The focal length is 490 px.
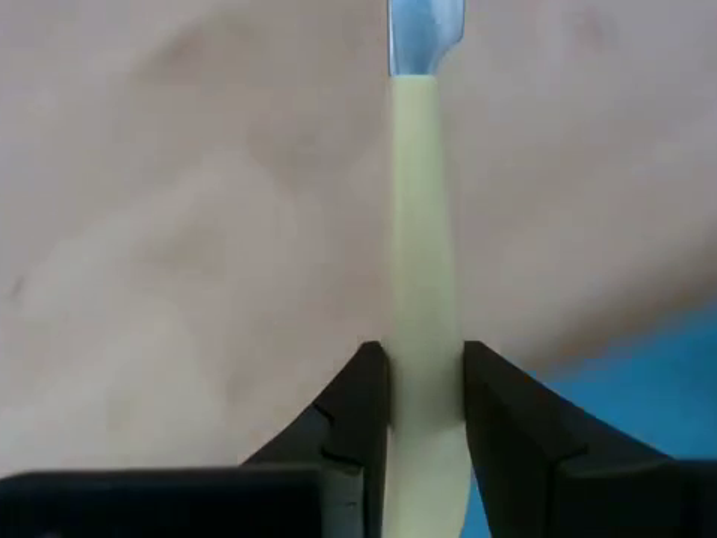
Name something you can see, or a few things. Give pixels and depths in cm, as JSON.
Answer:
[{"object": "pale yellow knife handle", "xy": [417, 224], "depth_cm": 10.1}]

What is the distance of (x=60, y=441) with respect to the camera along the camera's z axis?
0.214 meters

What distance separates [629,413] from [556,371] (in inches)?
1.57

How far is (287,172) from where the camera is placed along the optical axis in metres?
0.212

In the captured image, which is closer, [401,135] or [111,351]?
[401,135]

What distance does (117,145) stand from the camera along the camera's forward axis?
21.0 cm

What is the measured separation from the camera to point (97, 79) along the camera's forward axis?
0.209m

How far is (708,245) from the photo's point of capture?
0.217 metres

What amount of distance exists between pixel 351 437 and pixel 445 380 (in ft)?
0.121

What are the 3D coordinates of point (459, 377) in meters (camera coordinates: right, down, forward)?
(0.021, 0.022, 0.097)

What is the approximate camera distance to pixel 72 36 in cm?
20.8

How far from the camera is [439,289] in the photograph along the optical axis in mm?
99

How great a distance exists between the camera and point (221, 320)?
21.3 centimetres

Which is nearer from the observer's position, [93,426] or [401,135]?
[401,135]

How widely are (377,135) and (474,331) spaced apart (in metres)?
0.097

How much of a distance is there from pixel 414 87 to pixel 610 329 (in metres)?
0.168

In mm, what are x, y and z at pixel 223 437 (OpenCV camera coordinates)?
(-60, 74, 214)
